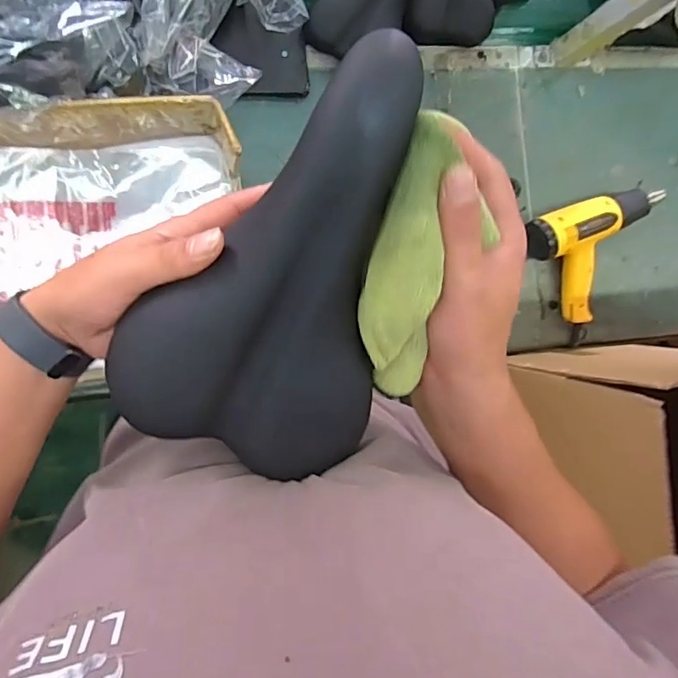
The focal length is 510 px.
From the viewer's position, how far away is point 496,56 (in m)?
0.863

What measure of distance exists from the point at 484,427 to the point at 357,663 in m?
0.175

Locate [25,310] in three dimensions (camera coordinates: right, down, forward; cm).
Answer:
(-19.3, -1.9, 30.6)

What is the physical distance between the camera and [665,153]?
3.272 ft

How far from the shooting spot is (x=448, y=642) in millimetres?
222

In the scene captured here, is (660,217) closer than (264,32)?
No

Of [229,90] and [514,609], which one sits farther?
[229,90]

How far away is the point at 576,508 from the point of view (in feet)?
1.326

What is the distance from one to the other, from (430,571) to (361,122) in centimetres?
21.3

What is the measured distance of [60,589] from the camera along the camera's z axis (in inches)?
9.58

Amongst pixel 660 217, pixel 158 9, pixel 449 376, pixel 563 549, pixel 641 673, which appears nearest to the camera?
pixel 641 673

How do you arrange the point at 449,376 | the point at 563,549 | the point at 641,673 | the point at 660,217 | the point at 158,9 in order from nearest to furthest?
the point at 641,673 → the point at 449,376 → the point at 563,549 → the point at 158,9 → the point at 660,217

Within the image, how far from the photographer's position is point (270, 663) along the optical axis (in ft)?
0.673

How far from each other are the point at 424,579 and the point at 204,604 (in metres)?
0.095

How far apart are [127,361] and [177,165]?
0.481 metres

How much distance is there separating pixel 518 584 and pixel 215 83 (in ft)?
2.313

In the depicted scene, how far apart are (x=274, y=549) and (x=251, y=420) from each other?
78 millimetres

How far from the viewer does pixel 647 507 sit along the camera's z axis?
61.0 centimetres

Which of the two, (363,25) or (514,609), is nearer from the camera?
(514,609)

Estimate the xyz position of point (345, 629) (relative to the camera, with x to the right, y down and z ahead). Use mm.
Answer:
(2, 111, 219)

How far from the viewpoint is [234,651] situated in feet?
0.682

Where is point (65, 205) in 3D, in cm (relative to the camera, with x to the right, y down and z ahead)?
(-37.6, -18.5, 66.6)

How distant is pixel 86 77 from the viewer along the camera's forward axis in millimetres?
551
